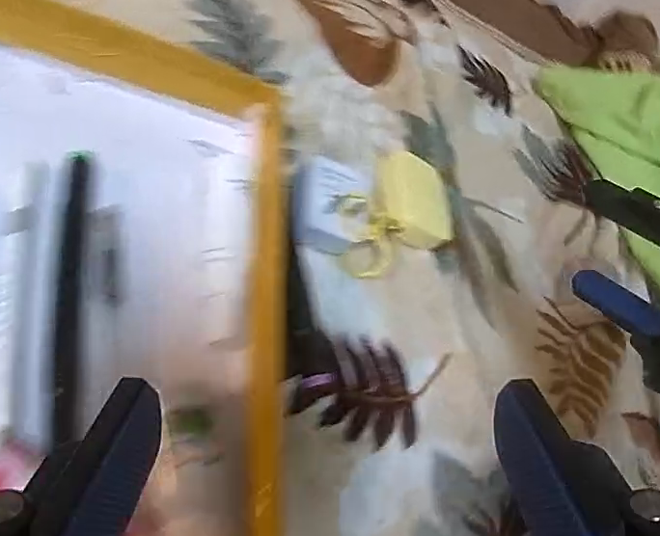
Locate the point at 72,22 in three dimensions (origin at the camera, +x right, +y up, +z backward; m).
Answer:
(-0.129, 0.120, -0.258)

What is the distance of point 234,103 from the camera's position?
1.036ft

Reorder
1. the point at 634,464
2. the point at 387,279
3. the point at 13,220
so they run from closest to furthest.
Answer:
1. the point at 13,220
2. the point at 387,279
3. the point at 634,464

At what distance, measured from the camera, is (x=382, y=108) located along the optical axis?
0.414 m

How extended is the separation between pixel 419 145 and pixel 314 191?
0.390 feet

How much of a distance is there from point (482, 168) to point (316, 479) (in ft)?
0.971

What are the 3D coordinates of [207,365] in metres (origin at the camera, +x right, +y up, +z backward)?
(-0.055, -0.045, -0.265)

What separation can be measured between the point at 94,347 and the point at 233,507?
0.089 m

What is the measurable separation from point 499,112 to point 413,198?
21.7 centimetres

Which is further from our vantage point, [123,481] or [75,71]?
[75,71]

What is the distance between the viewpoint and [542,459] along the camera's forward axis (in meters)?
0.089

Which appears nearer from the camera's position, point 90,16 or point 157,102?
point 90,16

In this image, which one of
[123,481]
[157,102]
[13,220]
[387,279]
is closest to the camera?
[123,481]

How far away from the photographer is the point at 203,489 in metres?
0.216

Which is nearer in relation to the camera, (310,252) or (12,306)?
(12,306)

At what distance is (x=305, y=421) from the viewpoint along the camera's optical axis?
28.7 centimetres

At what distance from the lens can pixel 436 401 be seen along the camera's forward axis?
1.092 ft

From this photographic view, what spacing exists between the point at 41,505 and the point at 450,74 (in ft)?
1.505

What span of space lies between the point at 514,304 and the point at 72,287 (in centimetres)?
30.3

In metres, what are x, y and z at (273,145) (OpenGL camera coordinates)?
(-0.029, 0.063, -0.298)

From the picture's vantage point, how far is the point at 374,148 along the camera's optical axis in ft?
1.297

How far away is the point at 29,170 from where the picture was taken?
0.252 metres

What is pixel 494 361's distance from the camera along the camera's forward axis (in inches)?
14.86
